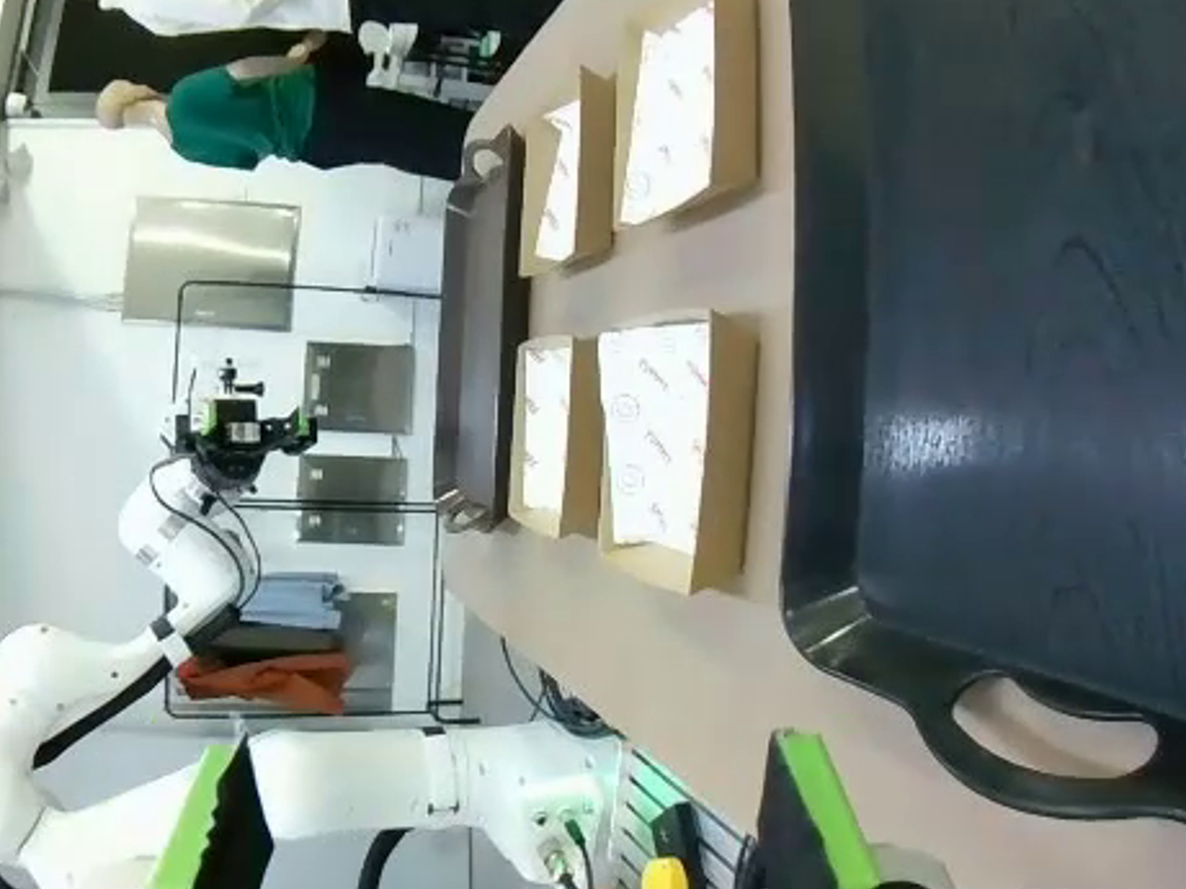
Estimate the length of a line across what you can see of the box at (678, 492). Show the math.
Actual size ≈ 14.7 cm
Endpoints: (678, 315), (678, 591)
Size in the image = 591 − 315 = 276 px
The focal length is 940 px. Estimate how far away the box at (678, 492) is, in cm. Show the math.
Depth = focal length × actual size / size in the image = 940 × 14.7 / 276 = 50.1 cm
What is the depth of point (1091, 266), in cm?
24.0
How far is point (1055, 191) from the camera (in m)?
0.252
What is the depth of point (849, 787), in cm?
35.6
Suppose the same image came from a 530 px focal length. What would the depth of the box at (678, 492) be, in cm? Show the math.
Depth = focal length × actual size / size in the image = 530 × 14.7 / 276 = 28.2 cm
